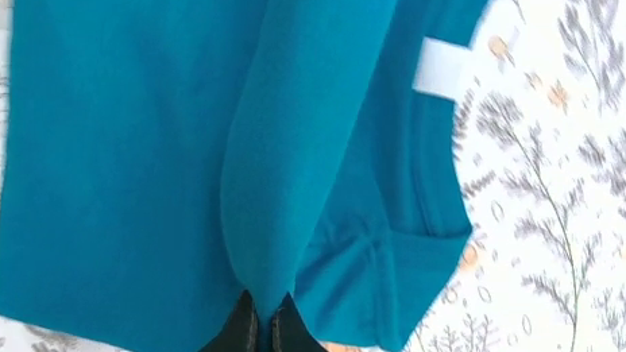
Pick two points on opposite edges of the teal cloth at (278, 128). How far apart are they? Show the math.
Actual span ≈ 20.8 cm
Opposite edges: (9, 108), (449, 141)
Apparent span = sqrt((449 - 9)^2 + (141 - 108)^2) = 441 px
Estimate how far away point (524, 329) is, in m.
0.289
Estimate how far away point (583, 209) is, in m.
0.284
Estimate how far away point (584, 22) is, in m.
0.270
